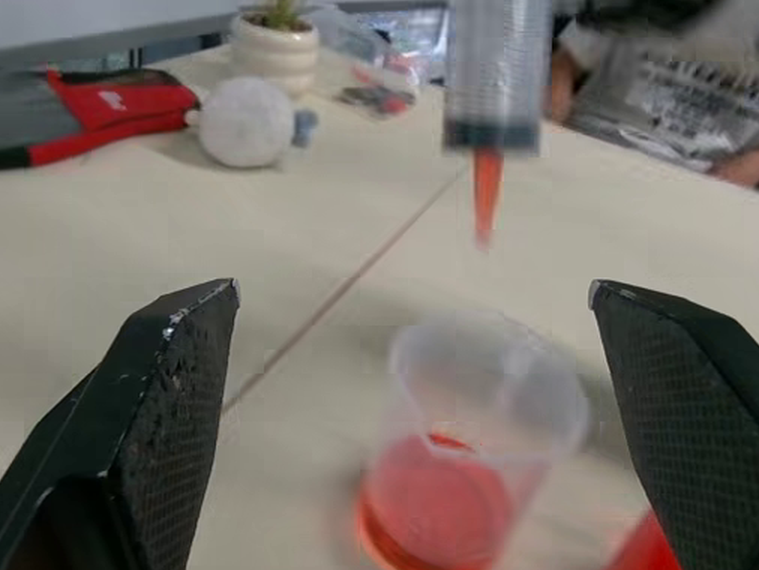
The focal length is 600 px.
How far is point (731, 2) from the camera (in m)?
0.234
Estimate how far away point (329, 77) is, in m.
0.687
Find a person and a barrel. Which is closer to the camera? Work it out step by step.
Person: pixel (690, 74), depth: about 105.8 cm
Barrel: pixel (494, 15), depth: about 19.5 cm
Comparison: 19.5 < 105.8
Answer: barrel
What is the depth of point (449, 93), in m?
0.210
